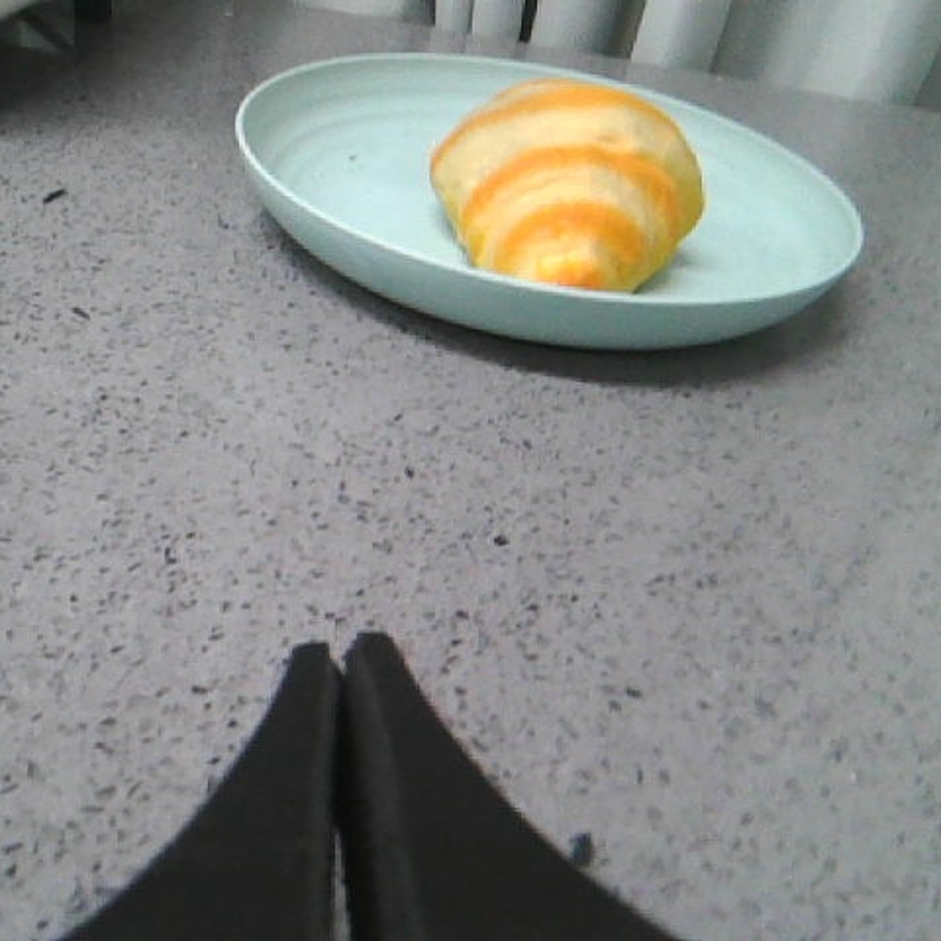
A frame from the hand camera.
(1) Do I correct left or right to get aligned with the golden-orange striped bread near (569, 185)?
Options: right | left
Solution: right
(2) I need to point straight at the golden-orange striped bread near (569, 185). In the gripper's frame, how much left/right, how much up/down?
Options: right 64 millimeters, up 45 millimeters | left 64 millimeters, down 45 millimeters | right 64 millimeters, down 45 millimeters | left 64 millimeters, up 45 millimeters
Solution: right 64 millimeters, up 45 millimeters
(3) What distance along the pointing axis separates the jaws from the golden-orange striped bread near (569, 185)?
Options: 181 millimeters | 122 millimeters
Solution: 181 millimeters
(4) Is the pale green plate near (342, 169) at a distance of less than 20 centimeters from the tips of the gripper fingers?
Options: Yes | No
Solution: No
